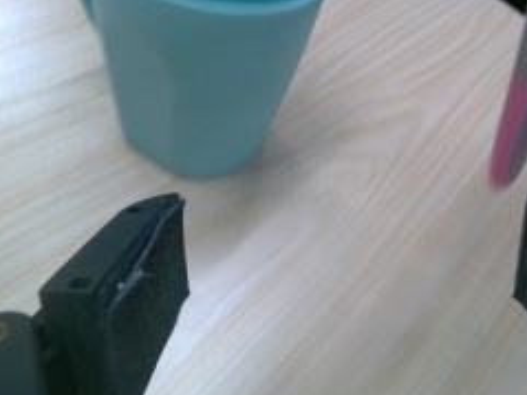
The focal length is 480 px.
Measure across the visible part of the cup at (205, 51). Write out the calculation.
Physical span ≈ 7.5 cm
Opposite edges: (104, 51), (303, 51)
Span in the image = 303 - 104 = 199 px
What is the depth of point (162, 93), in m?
0.182
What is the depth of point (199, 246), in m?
0.212
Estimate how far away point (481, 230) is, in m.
0.262
